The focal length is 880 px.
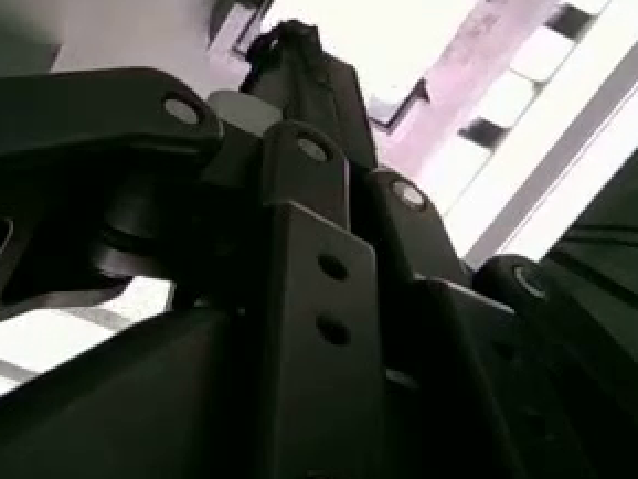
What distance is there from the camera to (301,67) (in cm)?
15.7

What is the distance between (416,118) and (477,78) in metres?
0.02

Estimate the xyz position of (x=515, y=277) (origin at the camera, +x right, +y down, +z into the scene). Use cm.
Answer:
(2.7, 0.5, 12.5)

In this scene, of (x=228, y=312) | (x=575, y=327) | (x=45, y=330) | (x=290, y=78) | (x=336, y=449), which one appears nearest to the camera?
(x=336, y=449)

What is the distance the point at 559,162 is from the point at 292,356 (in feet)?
0.66

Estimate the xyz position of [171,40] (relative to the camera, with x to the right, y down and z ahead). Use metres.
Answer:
(-0.040, -0.053, 0.229)

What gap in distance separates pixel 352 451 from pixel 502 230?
0.21 metres

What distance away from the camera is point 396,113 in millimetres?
233

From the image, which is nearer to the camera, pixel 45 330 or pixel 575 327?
pixel 575 327

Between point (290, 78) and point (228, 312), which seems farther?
point (290, 78)

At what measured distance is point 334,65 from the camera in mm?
161

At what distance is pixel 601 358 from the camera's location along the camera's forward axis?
11.6 centimetres

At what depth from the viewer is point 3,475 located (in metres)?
0.07

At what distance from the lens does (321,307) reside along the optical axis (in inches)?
3.53

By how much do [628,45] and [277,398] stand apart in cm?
20.1

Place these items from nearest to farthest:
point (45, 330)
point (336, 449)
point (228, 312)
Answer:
1. point (336, 449)
2. point (228, 312)
3. point (45, 330)

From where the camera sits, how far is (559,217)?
0.913 ft

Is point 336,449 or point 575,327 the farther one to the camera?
point 575,327

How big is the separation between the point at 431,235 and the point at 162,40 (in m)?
0.13

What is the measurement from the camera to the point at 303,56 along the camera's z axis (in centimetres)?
15.8

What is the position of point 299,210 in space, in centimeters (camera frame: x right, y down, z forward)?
(-0.2, -0.3, 10.4)

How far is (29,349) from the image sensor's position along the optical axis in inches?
11.99

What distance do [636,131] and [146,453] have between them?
0.22 m
